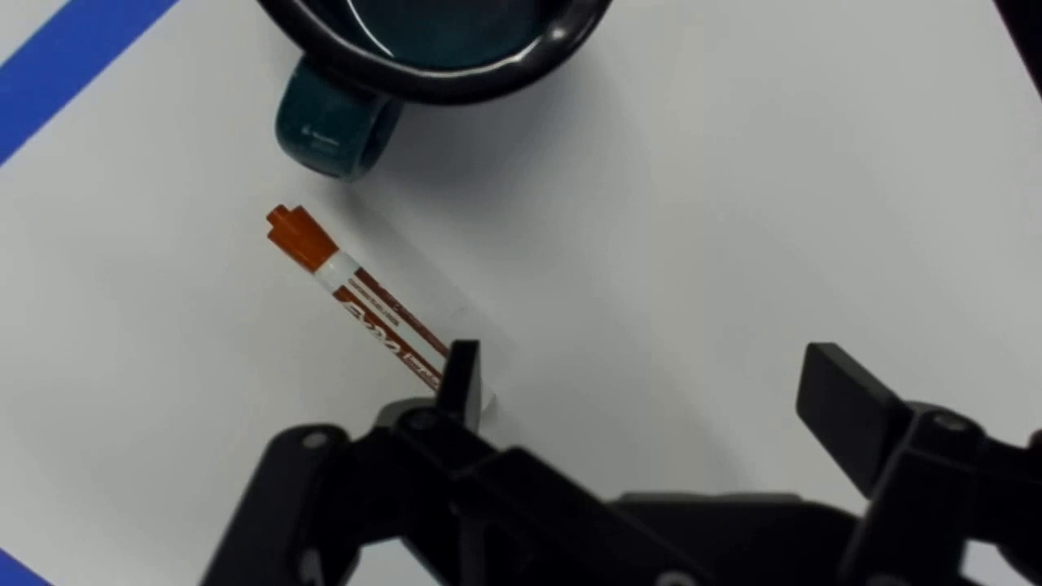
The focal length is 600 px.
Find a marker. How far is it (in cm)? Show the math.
Position in the image: (383, 317)
Edge pixels: (345, 309), (373, 278)
Span in pixels = √((373 - 345)² + (309 - 278)²) = 42 px
Physical span ≈ 1.7 cm
Distance = focal length · physical span / span in pixels = 600 · 1.7 / 42 = 24.3 cm
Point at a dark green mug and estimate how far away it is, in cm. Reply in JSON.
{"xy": [326, 122], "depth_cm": 17.1}
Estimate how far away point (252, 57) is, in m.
0.237
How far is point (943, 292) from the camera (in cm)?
29.1
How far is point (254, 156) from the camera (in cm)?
24.6
